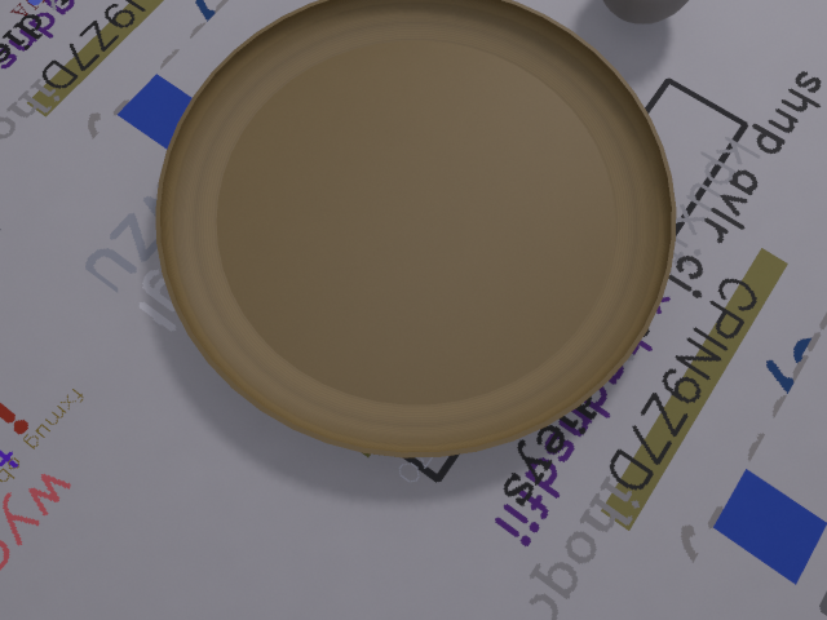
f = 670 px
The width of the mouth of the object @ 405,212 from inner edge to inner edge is 185mm.
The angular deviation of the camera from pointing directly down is 17 degrees.
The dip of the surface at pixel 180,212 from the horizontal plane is 29 degrees.
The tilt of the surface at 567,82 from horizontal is 17 degrees.
